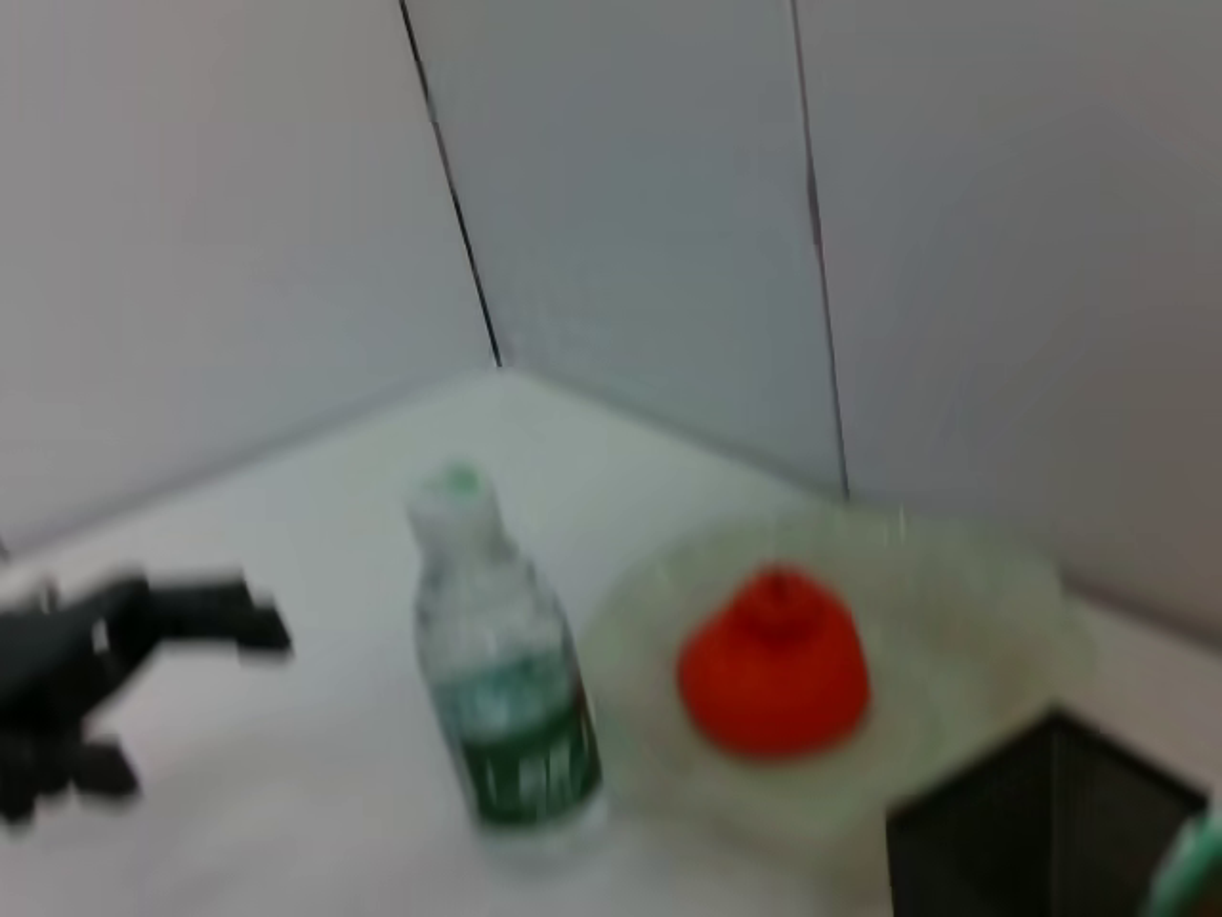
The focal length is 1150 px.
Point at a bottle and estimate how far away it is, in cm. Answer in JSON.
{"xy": [506, 677], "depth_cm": 42.6}
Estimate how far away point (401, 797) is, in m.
0.529
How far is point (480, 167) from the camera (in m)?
0.876
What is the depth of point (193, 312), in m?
0.840
